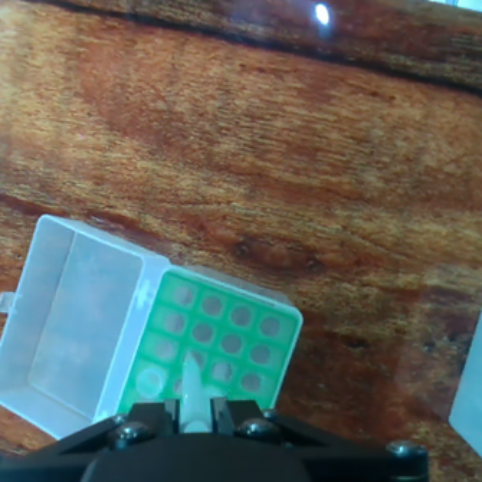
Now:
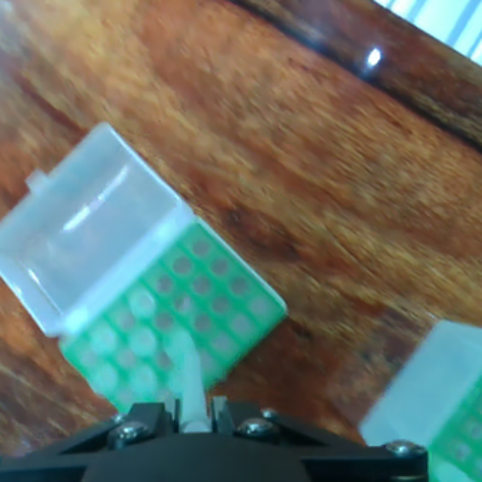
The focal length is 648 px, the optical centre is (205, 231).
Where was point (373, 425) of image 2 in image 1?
[462, 414]
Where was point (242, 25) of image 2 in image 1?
[181, 48]
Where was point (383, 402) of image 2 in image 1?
[463, 386]
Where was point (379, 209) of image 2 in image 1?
[388, 188]
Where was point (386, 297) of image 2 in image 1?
[428, 276]
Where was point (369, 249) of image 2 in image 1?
[392, 233]
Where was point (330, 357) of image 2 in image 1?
[390, 356]
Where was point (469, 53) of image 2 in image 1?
out of view
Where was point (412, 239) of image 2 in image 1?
[433, 207]
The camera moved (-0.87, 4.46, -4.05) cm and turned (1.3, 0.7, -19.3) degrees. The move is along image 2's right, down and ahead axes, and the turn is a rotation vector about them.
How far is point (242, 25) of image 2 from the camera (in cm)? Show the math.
Match in image 1: (181, 48)
Lens distortion: small
With the camera's turn undone = (181, 48) rotated by (-1.3, -0.7, 19.3) degrees = (232, 65)
Disparity in y = 65 - 25 = 40 px
Pixels from centre = 65 - 231 = -166 px
Depth = (focal length · move down - pixels from centre · move ahead) / disparity = (648 · 4.46 - (-166) · (-4.05)) / 40 = (2890.08 - 672.3) / 40 = 2217.78 / 40 = 55.4 cm
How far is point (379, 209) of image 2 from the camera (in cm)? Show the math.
Match in image 1: (388, 188)
Lens distortion: small
With the camera's turn undone = (388, 188) rotated by (-1.3, -0.7, 19.3) degrees = (381, 264)
Disparity in y = 264 - 209 = 55 px
Pixels from centre = 264 - 231 = 33 px
Depth = (focal length · move down - pixels from centre · move ahead) / disparity = (648 · 4.46 - 33 · (-4.05)) / 55 = (2890.08 - (-133.65)) / 55 = 3023.73 / 55 = 55.0 cm
